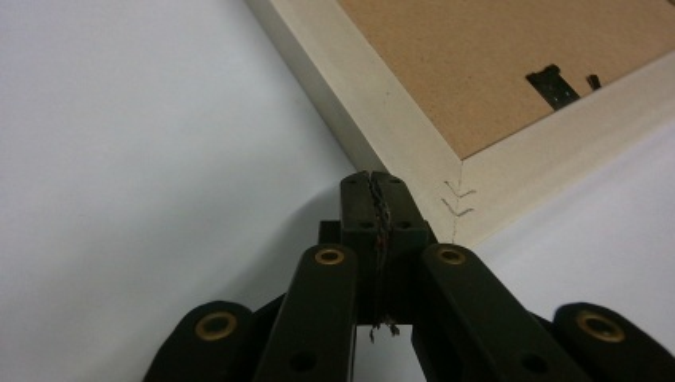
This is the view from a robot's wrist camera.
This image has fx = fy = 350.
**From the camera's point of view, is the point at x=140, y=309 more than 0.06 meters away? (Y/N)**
Y.

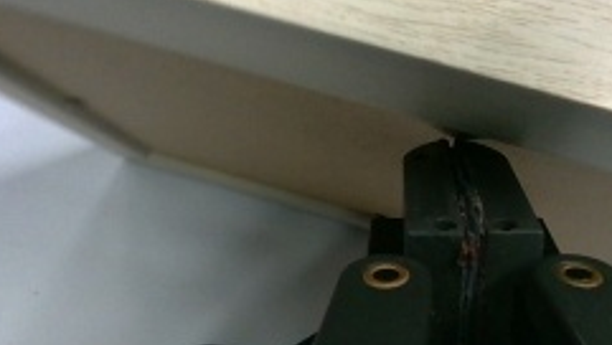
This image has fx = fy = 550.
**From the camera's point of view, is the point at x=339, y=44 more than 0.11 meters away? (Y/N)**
N.

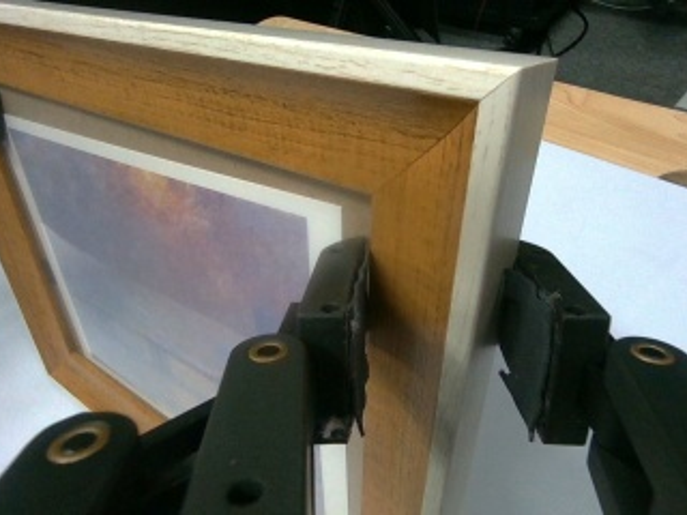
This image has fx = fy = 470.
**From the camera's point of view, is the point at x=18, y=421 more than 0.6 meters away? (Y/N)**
N.

